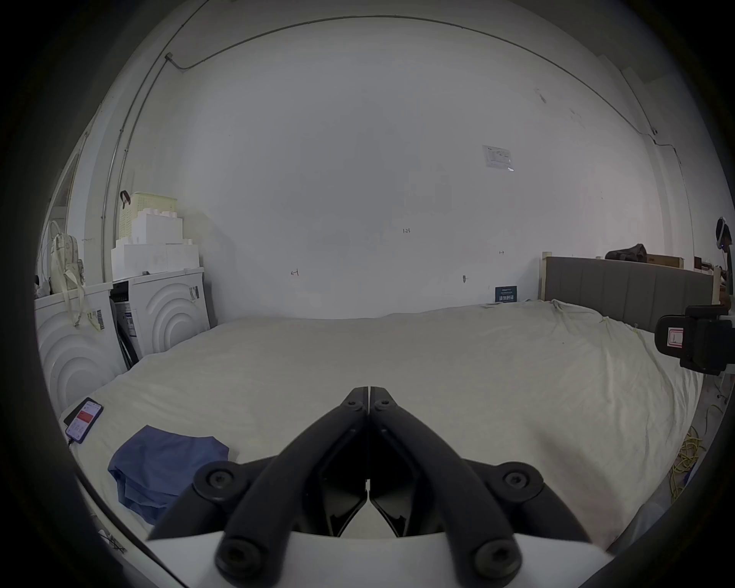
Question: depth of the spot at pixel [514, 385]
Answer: 41.5 cm

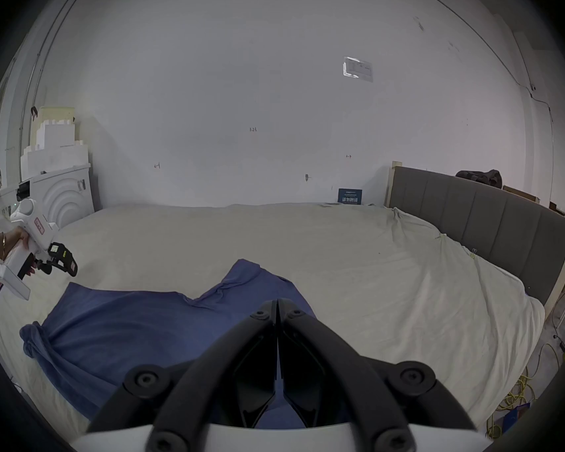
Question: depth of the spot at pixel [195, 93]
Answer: 87.5 cm

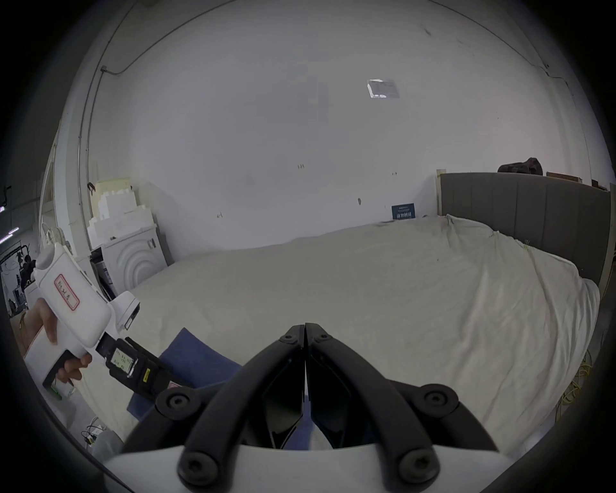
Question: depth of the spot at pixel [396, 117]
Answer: 93.5 cm

